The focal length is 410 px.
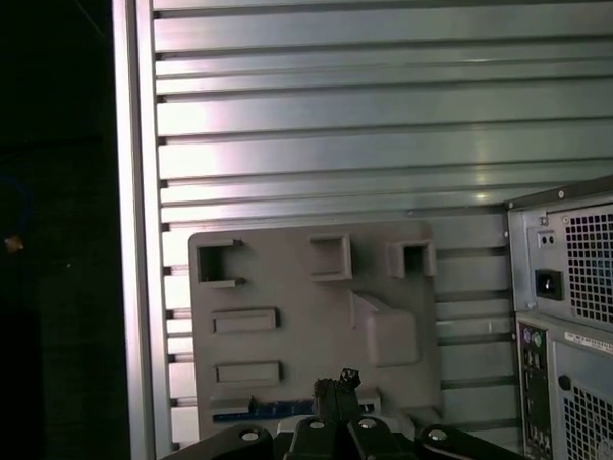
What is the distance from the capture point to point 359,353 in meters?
0.36

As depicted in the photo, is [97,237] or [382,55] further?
[97,237]

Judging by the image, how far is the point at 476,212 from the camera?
14.66 inches

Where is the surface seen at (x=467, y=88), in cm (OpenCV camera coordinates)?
(15.1, -13.3, 37.8)

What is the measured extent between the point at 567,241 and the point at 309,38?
0.928ft

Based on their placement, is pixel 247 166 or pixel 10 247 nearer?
pixel 247 166

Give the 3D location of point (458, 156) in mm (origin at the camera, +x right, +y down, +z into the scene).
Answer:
(141, -69, 375)

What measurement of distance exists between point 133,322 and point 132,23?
0.909ft

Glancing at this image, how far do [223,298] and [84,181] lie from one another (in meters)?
1.04

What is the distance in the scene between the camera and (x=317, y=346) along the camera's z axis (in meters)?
0.36

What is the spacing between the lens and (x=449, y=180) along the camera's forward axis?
373 millimetres

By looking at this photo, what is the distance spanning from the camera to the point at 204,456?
3.55 inches

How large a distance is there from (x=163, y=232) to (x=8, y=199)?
3.657ft

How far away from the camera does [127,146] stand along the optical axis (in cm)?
37.1

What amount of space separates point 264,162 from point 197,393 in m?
0.22

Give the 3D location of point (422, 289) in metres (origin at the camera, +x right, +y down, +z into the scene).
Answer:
(0.104, 0.054, 0.363)

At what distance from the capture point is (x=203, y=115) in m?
0.37

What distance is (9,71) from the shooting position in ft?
4.01

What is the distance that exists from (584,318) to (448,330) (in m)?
0.11

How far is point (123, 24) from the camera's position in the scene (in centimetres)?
37.6

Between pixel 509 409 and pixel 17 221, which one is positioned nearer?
pixel 509 409
